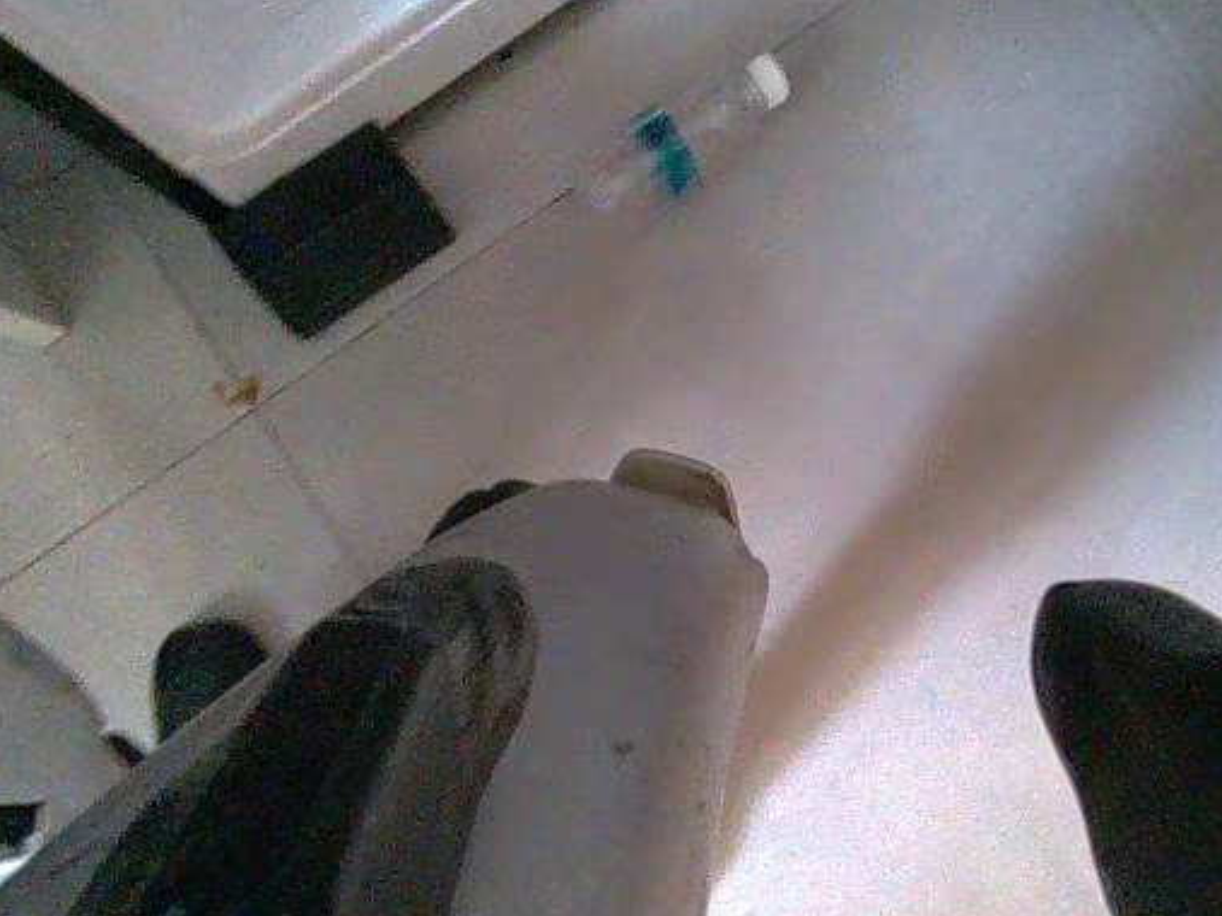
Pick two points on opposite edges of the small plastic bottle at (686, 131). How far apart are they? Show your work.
Real span: about 13.4 cm
Endpoints: (606, 210), (766, 54)
Span in pixels = sqrt((766 - 606)^2 + (210 - 54)^2) = 223 px
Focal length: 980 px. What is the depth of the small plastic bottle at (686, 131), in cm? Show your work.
Distance = focal length * real span / span in pixels = 980 * 13.4 / 223 = 58.9 cm
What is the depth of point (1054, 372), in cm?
58.6
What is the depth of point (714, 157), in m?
0.584
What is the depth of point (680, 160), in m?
0.583
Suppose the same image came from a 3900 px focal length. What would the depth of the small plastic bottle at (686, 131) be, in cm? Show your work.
Distance = focal length * real span / span in pixels = 3900 * 13.4 / 223 = 234.3 cm
